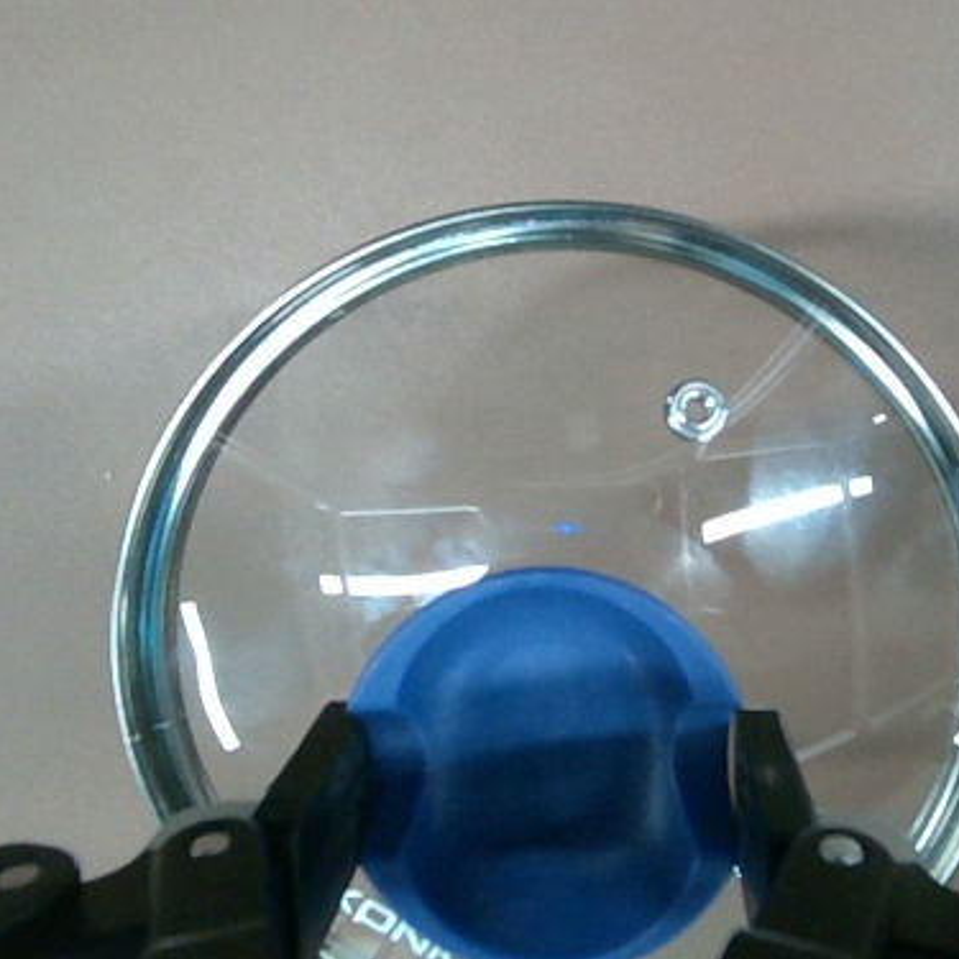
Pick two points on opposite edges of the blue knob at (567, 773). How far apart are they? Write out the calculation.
Real size ≈ 5.1 cm
Opposite edges: (372, 773), (727, 773)
Size in the image = 727 - 372 = 355 px
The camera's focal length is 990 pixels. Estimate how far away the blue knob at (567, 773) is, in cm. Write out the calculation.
Distance from the camera = focal length × real size / size in the image = 990 × 5.1 / 355 = 14.2 cm
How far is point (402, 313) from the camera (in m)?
0.319
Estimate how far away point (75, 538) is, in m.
0.335
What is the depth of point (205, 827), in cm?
11.6
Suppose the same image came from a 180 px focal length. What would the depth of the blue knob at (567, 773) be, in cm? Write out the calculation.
Distance from the camera = focal length × real size / size in the image = 180 × 5.1 / 355 = 2.6 cm
